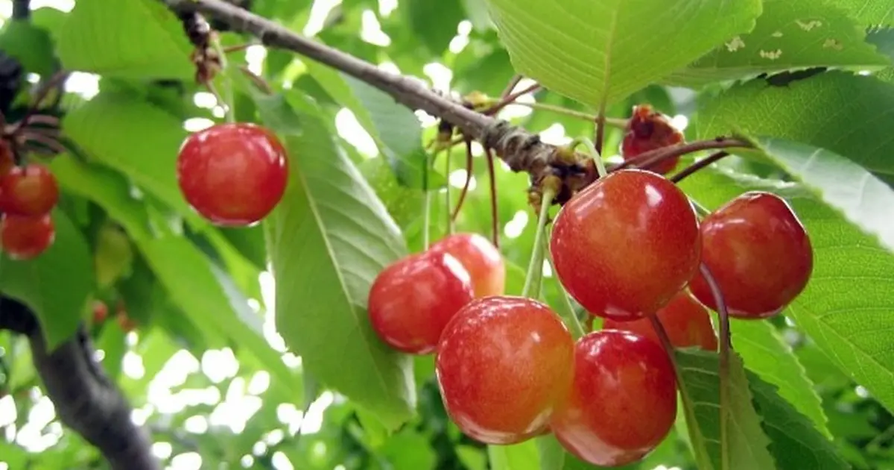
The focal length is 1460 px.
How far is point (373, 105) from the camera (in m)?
0.317
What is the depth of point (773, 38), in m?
0.242
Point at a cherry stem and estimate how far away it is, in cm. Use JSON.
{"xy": [679, 151], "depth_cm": 23.3}
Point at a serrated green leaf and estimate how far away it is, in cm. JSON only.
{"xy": [334, 271], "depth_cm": 29.7}
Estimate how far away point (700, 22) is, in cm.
21.9
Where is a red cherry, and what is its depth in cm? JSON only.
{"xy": [626, 245], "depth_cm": 21.3}
